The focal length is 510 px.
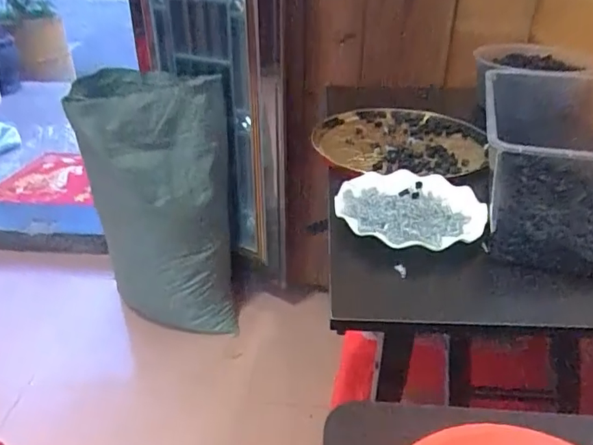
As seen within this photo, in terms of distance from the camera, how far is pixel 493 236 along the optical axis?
0.584 meters

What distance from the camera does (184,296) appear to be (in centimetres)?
154.0

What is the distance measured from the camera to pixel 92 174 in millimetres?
1323

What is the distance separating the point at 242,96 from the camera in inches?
57.93

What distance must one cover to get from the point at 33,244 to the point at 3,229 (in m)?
0.142

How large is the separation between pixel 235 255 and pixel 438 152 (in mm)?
945

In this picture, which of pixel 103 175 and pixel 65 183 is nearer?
pixel 103 175

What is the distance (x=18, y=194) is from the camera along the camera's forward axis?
7.614 ft

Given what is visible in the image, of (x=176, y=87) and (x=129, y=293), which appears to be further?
(x=129, y=293)

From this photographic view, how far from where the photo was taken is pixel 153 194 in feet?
4.821

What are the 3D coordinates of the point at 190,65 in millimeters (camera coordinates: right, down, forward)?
(-296, -440, 1433)

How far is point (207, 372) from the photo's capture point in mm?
1554

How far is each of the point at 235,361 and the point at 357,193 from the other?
3.254 feet

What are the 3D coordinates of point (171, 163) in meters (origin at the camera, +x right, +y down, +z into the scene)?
(-0.351, -0.164, 1.435)

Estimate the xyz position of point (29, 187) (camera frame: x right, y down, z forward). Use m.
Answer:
(-1.241, -0.160, 2.373)

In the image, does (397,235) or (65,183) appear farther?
(65,183)

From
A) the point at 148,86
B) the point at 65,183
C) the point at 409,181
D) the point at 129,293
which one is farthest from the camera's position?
the point at 65,183

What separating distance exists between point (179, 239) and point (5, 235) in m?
0.867

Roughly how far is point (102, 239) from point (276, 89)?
2.863 ft

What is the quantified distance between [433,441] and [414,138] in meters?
0.612

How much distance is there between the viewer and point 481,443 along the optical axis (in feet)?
1.187

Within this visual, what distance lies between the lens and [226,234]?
159.1cm

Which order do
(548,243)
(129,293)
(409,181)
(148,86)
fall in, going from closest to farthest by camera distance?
(548,243), (409,181), (148,86), (129,293)
